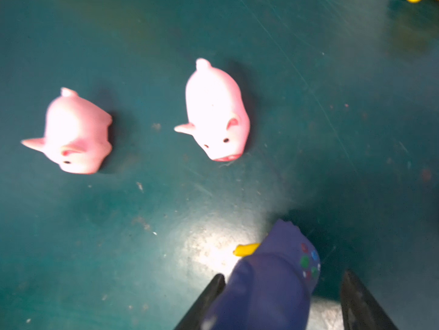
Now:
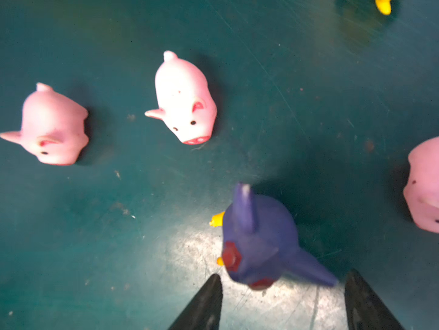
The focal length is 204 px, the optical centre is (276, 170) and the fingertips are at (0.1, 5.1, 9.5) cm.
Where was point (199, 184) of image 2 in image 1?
[227, 204]
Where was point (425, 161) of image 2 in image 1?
out of view
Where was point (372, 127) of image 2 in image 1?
[429, 153]
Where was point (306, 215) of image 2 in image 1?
[346, 248]
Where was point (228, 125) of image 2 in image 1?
[261, 141]
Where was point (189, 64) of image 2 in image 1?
[223, 74]
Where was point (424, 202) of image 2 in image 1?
out of view
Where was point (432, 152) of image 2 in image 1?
out of view
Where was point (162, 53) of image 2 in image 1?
[194, 60]
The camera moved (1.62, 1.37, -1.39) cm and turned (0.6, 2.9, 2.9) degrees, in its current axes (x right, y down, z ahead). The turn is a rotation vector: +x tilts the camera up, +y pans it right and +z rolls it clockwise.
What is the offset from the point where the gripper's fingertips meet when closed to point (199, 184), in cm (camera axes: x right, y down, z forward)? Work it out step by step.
Match in image 1: (227, 204)
Lens distortion: small
With the camera's turn undone = (227, 204) rotated by (-0.6, -2.9, -2.9) degrees = (218, 209)
Disparity in y = 209 - 184 = 25 px
Pixels from centre = 209 - 170 = 39 px
Depth = (focal length × move down - pixels from centre × move ahead) / disparity = (204 × 1.37 - 39 × (-1.39)) / 25 = (279.48 - (-54.21)) / 25 = 333.69 / 25 = 13.3 cm
Right of the camera = (x - centre x) × depth / focal length = (199 - 276) × 13.3 / 204 = -5.0 cm
Down from the camera = (y - centre y) × depth / focal length = (184 - 170) × 13.3 / 204 = 0.9 cm
Offset = (right, down, depth) - fingertips = (-5.0, 0.9, 13.3) - (0.1, 5.1, 9.5) = (-5.1, -4.2, 3.8) cm
Between the fingers? no
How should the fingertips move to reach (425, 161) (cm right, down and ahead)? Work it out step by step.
Match in image 1: out of view, so can't triangulate
Estimated depth ≈ 10.4 cm
Right of the camera = (x - centre x) × depth / focal length = (425 - 276) × 10.4 / 204 = 7.6 cm
Down from the camera = (y - centre y) × depth / focal length = (161 - 170) × 10.4 / 204 = -0.5 cm
Offset = (right, down, depth) - fingertips = (7.6, -0.5, 10.4) - (0.1, 5.1, 9.5) = (7.5, -5.6, 0.9) cm
Between the fingers? no
